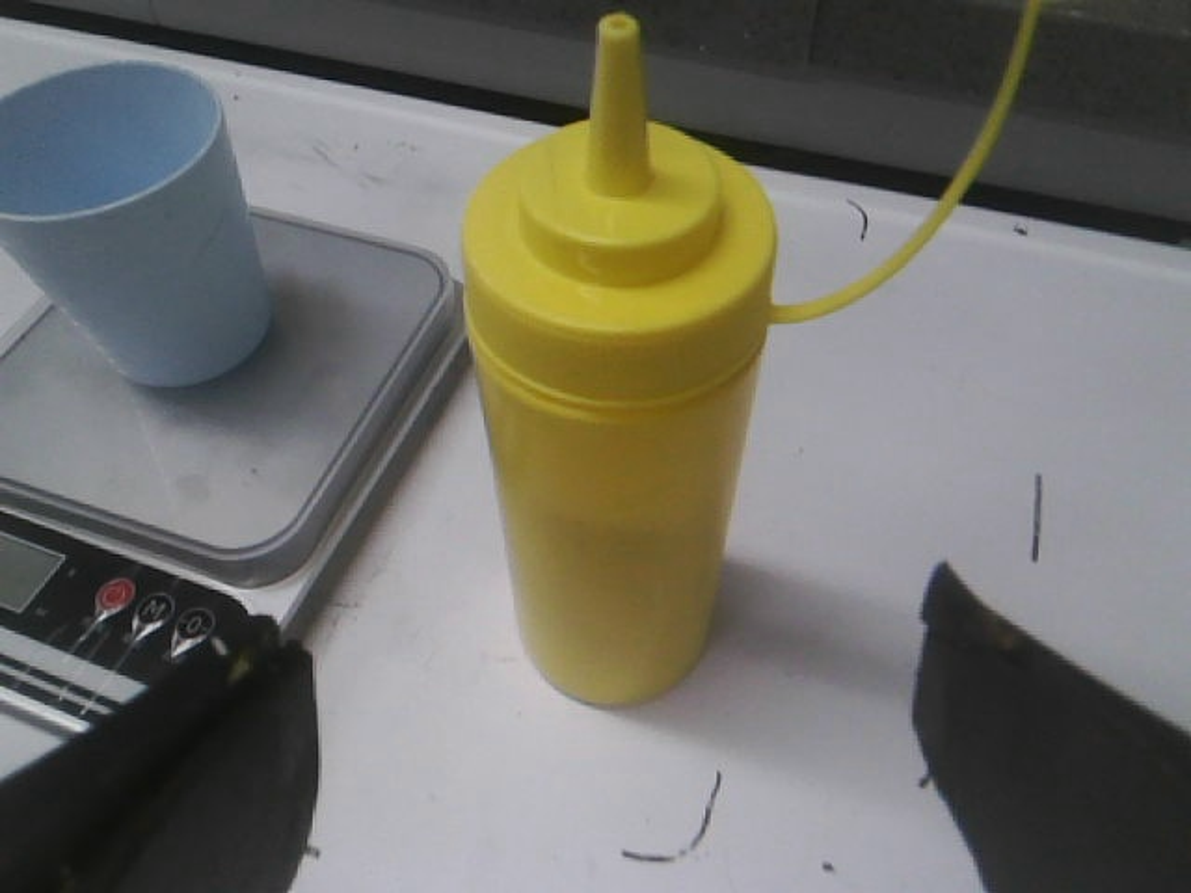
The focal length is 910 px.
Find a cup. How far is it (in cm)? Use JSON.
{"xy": [88, 157], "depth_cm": 30.5}
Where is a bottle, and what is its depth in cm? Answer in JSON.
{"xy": [622, 240], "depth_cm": 15.8}
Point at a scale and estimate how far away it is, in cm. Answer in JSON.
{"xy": [172, 512], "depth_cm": 29.4}
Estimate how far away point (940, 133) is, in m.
0.416
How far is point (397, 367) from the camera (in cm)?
32.7
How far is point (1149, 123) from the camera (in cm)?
37.8
